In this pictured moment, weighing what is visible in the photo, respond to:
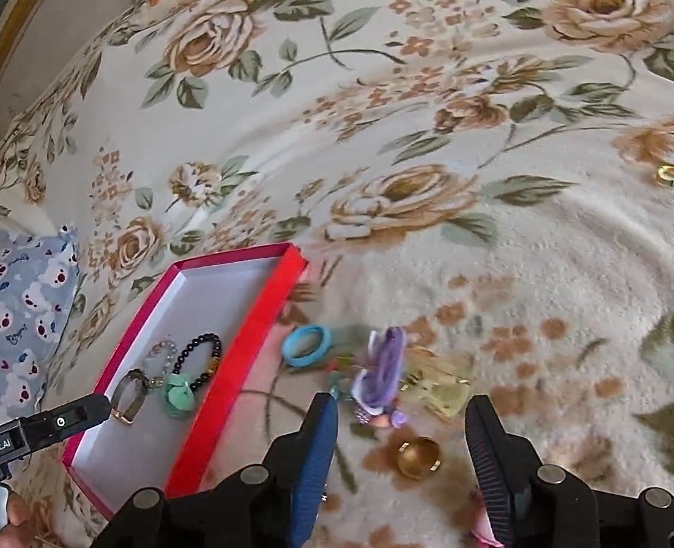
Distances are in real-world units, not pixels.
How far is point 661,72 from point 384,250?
1.323ft

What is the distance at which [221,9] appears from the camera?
470mm

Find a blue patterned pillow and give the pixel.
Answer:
(23, 315)

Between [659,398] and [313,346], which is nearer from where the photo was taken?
[659,398]

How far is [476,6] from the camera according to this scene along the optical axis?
0.39 meters

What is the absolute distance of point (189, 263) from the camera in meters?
0.44

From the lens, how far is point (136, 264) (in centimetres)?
63.0

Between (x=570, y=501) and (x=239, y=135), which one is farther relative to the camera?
(x=239, y=135)

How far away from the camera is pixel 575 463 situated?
0.12 meters

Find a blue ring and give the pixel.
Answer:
(307, 346)

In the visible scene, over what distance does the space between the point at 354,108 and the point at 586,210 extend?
37.8 cm

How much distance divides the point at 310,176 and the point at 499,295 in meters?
0.32

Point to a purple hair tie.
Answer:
(384,370)

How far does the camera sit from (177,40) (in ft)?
1.63

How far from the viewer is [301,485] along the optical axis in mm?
75

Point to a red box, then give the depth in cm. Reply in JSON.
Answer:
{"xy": [243, 352], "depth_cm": 28.5}

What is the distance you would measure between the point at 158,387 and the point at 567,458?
352mm

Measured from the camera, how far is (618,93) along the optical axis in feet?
0.94

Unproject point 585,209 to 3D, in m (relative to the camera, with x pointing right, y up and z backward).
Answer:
(0.164, 0.048, -0.211)

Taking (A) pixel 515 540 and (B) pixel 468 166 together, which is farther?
(B) pixel 468 166

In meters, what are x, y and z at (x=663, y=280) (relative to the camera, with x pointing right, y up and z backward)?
(0.175, 0.001, -0.147)

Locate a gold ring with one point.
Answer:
(418, 456)
